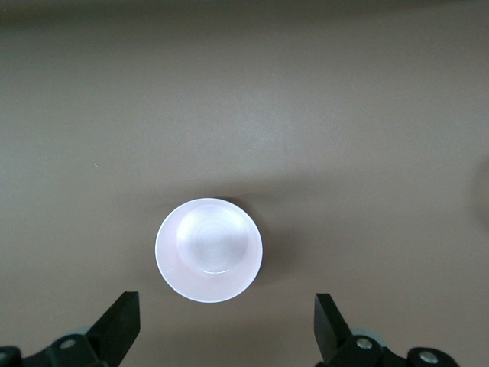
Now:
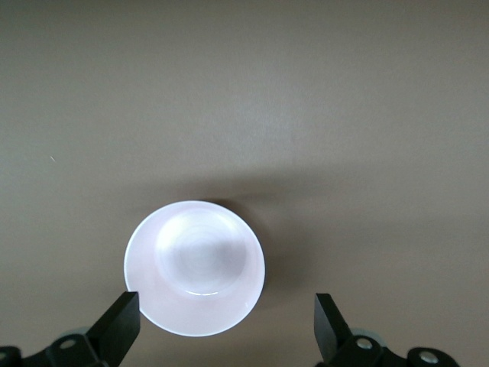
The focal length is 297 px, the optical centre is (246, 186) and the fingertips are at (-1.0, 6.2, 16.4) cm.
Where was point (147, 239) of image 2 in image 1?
[171, 230]
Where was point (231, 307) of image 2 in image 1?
[236, 281]
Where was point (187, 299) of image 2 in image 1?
[201, 276]
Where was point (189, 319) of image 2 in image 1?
[203, 290]
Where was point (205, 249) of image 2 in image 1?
[216, 237]
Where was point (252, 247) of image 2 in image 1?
[253, 235]
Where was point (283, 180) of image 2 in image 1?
[278, 182]
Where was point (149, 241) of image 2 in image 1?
[172, 231]
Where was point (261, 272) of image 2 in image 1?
[259, 255]
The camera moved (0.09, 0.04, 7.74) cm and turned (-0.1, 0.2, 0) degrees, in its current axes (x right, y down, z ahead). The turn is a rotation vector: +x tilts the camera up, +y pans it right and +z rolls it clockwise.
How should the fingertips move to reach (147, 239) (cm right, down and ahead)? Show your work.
Match in image 1: (171, 230)
Lens distortion: small
With the camera's turn undone = (171, 230) rotated by (0.1, -0.2, 0) degrees = (170, 230)
Parallax in x = 170 - 147 = 23 px
Pixels from centre = 170 - 246 = -76 px
Depth = (focal length × move right - pixels from centre × move ahead) / parallax = (297 × 0.09 - (-76) × 7.74) / 23 = (26.73 - (-588.24)) / 23 = 614.97 / 23 = 26.7 cm
Right of the camera = (x - centre x) × depth / focal length = (147 - 246) × 26.7 / 297 = -8.9 cm
Down from the camera = (y - centre y) × depth / focal length = (239 - 186) × 26.7 / 297 = 4.8 cm
From the fingertips = (right, down, depth) - fingertips = (-8.9, 4.8, 26.7) - (-1.0, 6.2, 16.4) = (-7.9, -1.4, 10.3) cm
If I closed now, would that point be between the fingertips? no
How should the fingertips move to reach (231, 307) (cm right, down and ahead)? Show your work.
Match in image 1: (236, 281)
Lens distortion: small
With the camera's turn undone = (236, 281) rotated by (0.1, -0.2, 0) degrees = (235, 280)
Parallax in y = 280 - 307 = -27 px
Pixels from centre = 280 - 186 = 94 px
Depth = (focal length × move down - pixels from centre × move ahead) / parallax = (297 × 0.04 - 94 × 7.74) / (-27) = (11.88 - 727.56) / (-27) = -715.68 / (-27) = 26.5 cm
Right of the camera = (x - centre x) × depth / focal length = (231 - 246) × 26.5 / 297 = -1.3 cm
Down from the camera = (y - centre y) × depth / focal length = (307 - 186) × 26.5 / 297 = 10.8 cm
From the fingertips = (right, down, depth) - fingertips = (-1.3, 10.8, 26.5) - (-1.0, 6.2, 16.4) = (-0.3, 4.6, 10.1) cm
If I closed now, would that point be between the fingertips? no
